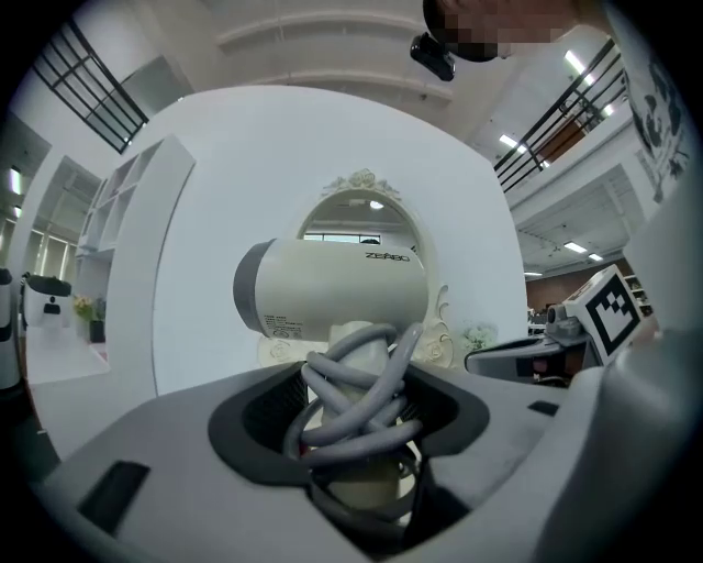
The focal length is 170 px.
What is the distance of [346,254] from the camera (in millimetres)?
108

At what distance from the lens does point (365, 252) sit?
0.362 feet

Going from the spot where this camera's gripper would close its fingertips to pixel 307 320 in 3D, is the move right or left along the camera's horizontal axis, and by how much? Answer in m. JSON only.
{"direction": "left", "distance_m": 0.035}

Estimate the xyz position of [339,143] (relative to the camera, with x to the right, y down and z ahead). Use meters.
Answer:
(-0.049, -0.663, 0.663)

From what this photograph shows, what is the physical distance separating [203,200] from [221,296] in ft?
1.662

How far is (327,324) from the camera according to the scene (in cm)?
10.3

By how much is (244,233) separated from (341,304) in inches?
25.67

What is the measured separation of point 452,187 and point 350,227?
1.826ft

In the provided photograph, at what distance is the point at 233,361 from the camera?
490 mm

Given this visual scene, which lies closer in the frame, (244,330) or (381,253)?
(381,253)

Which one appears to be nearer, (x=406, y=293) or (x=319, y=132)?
(x=406, y=293)

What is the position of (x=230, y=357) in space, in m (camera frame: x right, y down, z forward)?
(-0.433, 0.277, 0.492)

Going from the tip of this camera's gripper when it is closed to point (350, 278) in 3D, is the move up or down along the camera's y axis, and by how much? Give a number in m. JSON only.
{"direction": "up", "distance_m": 0.055}

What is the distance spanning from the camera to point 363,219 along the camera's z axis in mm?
623

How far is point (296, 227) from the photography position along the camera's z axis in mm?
542

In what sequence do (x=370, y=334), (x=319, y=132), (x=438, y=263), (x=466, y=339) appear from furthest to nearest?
1. (x=319, y=132)
2. (x=438, y=263)
3. (x=466, y=339)
4. (x=370, y=334)

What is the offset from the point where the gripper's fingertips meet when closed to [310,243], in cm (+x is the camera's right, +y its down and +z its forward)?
(-3.6, -8.0, 0.3)

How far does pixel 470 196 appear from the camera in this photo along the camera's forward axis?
0.684 meters

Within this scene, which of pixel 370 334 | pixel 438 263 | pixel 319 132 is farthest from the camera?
pixel 319 132

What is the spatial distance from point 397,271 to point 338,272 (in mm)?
38

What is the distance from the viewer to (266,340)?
0.481 m

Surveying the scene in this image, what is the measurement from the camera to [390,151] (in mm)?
675

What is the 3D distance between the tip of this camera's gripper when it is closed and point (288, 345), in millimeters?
449

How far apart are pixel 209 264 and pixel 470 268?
3.481 ft

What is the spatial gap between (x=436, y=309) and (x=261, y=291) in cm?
56.1

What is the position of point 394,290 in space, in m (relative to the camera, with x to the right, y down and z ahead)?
(0.028, 0.006, 0.102)

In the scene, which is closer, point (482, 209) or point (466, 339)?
point (466, 339)
